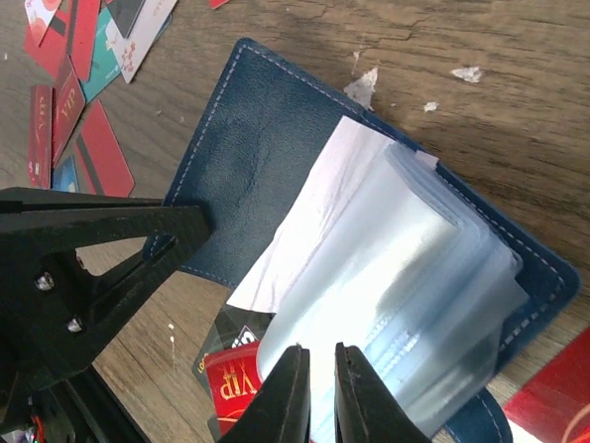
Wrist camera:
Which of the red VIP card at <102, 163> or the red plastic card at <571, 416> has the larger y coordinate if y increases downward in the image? the red plastic card
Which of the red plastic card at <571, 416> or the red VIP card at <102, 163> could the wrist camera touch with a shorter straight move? the red plastic card
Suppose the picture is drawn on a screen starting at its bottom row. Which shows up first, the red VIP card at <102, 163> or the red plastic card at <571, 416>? the red plastic card
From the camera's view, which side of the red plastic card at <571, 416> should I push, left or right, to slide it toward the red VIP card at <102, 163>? right
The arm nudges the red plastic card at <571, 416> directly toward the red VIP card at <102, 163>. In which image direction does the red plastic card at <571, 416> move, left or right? left
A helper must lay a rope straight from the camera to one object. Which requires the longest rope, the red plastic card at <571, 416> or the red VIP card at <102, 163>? the red VIP card
